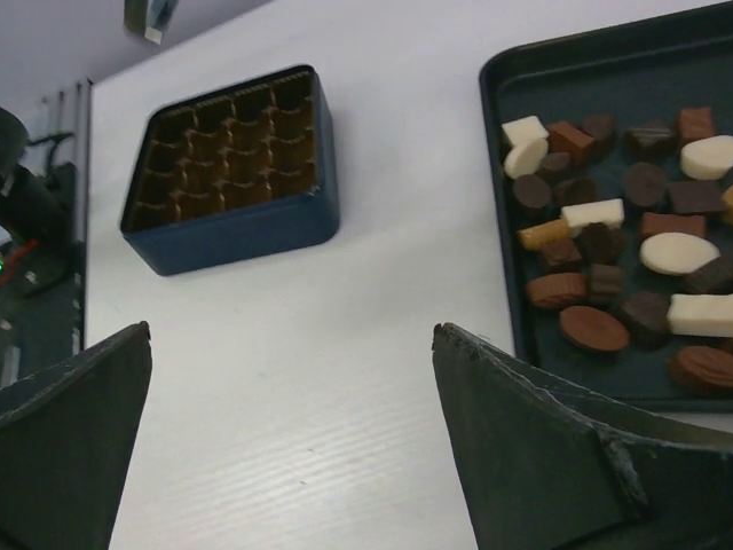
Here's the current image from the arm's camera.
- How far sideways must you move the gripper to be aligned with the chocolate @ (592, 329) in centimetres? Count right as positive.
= 17.9
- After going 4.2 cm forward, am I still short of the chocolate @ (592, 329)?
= yes
